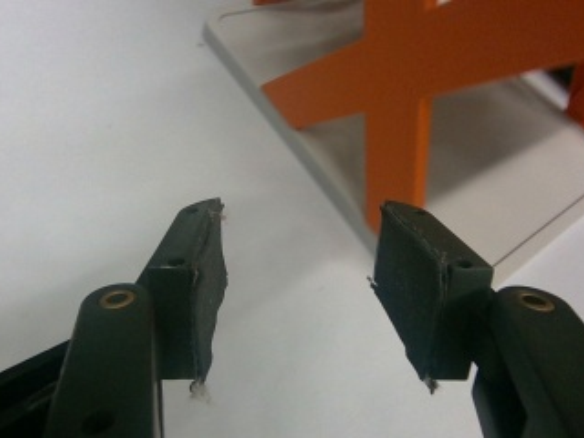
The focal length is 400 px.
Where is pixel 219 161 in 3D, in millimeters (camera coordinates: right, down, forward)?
(-42, -33, 226)

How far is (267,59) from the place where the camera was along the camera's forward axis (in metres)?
0.268

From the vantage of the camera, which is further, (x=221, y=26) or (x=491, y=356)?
(x=221, y=26)

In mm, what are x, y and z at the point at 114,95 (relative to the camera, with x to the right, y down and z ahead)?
(-107, -74, 228)

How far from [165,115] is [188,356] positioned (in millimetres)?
187

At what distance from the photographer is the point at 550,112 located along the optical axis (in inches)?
13.10

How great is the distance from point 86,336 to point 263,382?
124 millimetres

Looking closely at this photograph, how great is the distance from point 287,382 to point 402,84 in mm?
136

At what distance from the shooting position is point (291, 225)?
216 mm

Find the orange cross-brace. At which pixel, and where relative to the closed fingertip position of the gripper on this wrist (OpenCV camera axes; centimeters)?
[426, 83], offset (5.0, -6.0, 4.5)

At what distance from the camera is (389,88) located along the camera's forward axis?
172 mm

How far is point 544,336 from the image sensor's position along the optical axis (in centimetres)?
6.4

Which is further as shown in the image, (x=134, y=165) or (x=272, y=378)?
(x=134, y=165)

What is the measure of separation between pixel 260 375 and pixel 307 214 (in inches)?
3.55

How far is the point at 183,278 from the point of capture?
7.3 centimetres

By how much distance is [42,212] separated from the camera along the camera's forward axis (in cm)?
18.0

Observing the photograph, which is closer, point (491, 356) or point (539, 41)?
point (491, 356)

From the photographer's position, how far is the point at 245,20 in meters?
0.283
